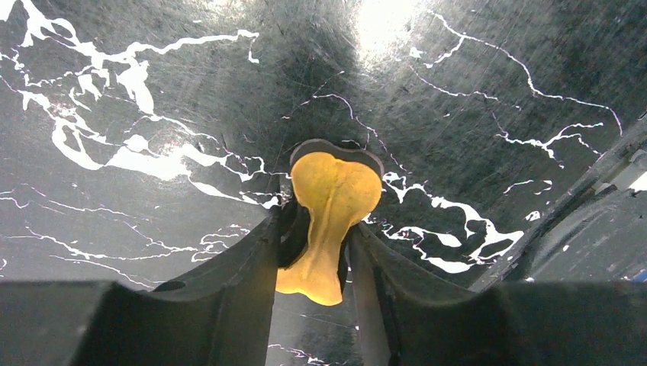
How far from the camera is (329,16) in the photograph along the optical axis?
0.361ft

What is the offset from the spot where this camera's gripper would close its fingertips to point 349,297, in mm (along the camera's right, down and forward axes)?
(20, 45, 37)

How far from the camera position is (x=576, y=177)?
0.500ft

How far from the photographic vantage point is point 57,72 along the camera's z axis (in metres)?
0.11

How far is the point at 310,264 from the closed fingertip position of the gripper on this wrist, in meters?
0.02

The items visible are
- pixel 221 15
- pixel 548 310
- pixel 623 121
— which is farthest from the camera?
pixel 623 121

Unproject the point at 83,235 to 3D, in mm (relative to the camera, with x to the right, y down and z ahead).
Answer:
(-109, 23, 152)

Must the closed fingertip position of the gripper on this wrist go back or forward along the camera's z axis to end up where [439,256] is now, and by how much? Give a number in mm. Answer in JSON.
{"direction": "forward", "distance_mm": 25}

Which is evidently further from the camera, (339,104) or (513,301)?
(339,104)

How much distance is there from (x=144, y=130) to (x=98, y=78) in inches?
0.89

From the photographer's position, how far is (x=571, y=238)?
0.579ft

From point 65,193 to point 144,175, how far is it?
0.119ft

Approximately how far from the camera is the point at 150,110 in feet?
0.40

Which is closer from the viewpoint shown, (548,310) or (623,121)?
(548,310)

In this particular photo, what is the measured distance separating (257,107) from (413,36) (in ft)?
0.20

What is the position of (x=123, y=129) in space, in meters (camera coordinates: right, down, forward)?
(-0.075, -0.022, 0.126)

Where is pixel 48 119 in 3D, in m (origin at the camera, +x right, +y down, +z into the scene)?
(-0.101, -0.025, 0.122)

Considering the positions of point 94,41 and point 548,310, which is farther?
point 94,41

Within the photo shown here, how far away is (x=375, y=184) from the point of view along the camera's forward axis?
4.73 inches

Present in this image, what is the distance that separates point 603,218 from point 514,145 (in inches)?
3.12

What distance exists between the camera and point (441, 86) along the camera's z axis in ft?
0.41

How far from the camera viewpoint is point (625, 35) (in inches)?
4.69

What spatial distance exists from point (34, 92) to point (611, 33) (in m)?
0.21

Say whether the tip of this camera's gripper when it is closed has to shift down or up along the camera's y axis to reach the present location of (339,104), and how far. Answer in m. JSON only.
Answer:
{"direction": "up", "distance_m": 0.049}

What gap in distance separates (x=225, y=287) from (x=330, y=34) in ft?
0.29

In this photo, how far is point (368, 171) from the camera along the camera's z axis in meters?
0.12

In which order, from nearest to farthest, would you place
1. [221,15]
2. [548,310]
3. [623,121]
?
[548,310]
[221,15]
[623,121]
